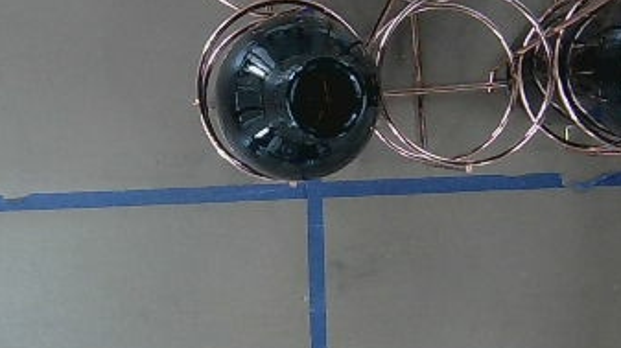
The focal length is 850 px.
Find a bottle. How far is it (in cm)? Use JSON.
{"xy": [299, 80], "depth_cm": 26.5}
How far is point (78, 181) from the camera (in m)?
0.52
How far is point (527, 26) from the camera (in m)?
0.52
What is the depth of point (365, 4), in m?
0.52
